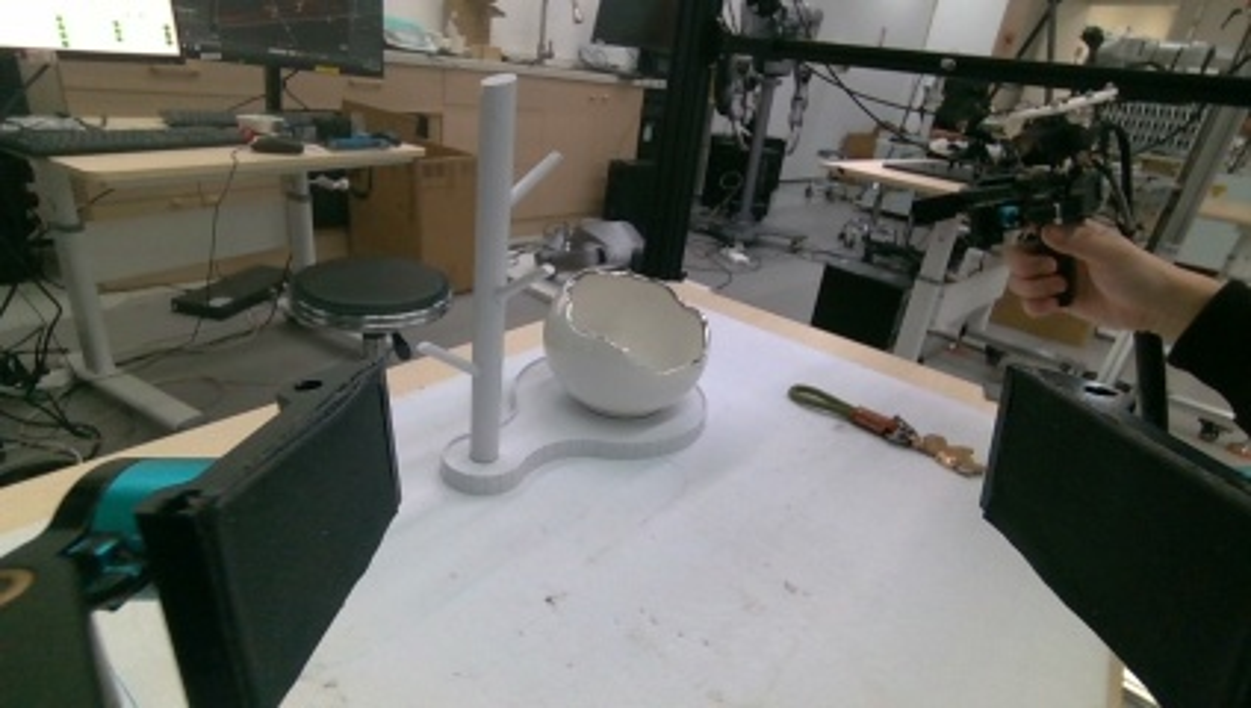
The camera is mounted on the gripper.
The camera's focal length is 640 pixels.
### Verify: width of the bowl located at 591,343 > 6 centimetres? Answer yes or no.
yes

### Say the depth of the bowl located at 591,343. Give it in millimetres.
About 478 millimetres from the camera.

